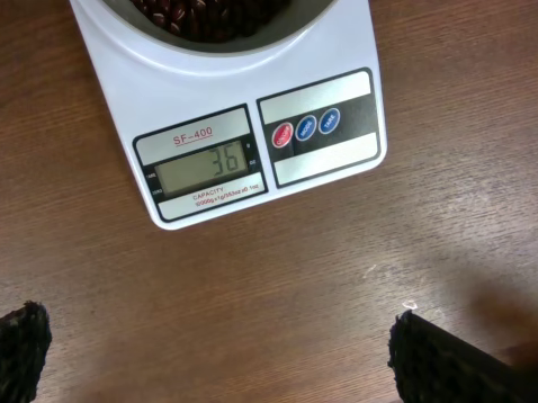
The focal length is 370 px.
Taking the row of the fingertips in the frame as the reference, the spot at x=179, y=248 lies above it.
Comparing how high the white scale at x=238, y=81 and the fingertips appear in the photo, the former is higher.
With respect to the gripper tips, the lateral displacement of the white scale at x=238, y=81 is 0.006 metres right.
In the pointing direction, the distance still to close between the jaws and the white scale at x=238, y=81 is 0.140 metres.
